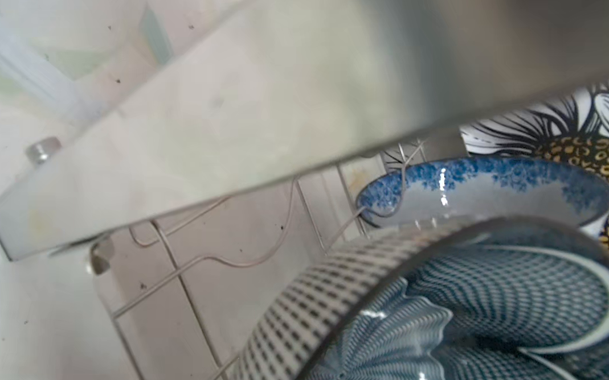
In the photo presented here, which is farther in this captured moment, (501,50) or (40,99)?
(40,99)

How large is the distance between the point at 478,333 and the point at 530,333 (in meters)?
0.01

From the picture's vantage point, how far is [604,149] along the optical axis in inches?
12.94

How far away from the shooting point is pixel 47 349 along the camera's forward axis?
0.12m

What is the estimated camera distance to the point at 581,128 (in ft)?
1.08

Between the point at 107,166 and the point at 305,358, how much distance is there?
1.95 inches

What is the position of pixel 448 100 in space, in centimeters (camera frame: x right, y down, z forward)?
(1.2, -0.7, 3.8)

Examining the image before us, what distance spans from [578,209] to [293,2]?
0.769ft

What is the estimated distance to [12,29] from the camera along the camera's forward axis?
132mm

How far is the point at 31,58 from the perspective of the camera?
0.446ft

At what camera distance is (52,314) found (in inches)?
5.00

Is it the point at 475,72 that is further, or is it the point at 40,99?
the point at 40,99

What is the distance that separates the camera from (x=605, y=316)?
0.360 feet

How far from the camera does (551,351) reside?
12.1 cm

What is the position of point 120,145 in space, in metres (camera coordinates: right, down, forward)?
(-0.034, -0.008, 0.065)

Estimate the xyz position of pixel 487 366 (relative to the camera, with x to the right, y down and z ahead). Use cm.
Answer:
(5.2, 4.9, 12.8)

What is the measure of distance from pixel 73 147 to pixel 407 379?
0.12m

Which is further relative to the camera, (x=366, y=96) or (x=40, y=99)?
(x=40, y=99)

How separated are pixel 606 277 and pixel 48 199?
13.6cm

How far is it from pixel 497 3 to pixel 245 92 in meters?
0.03

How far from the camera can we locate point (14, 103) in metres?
0.13
